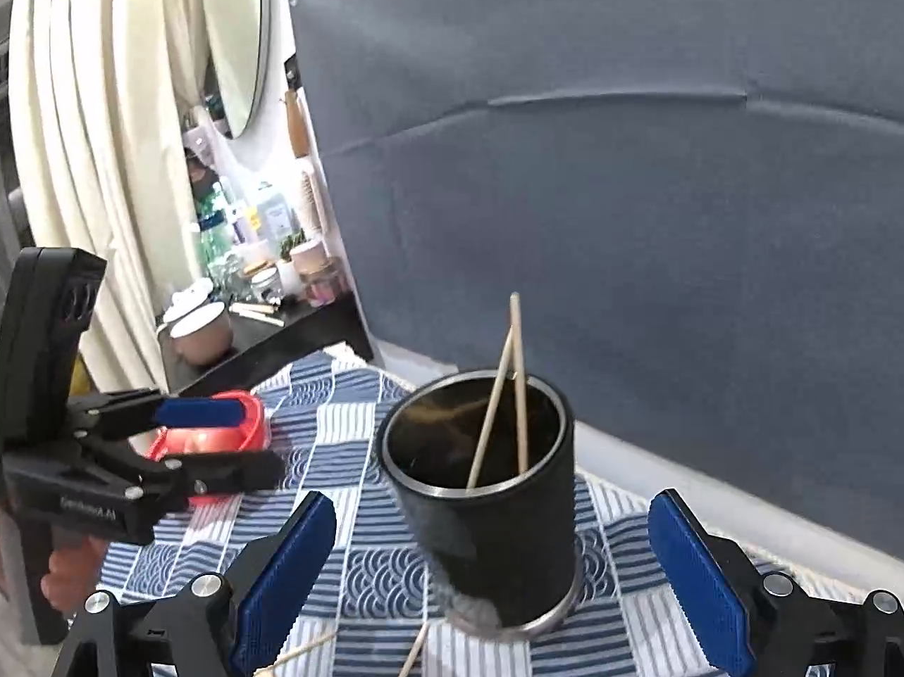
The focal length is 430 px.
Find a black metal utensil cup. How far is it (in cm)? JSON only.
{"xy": [488, 503], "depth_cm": 19.0}
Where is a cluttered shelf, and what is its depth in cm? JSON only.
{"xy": [249, 278], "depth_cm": 78.0}
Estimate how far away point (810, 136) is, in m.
0.159
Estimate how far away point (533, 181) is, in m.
0.321
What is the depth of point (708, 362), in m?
0.291
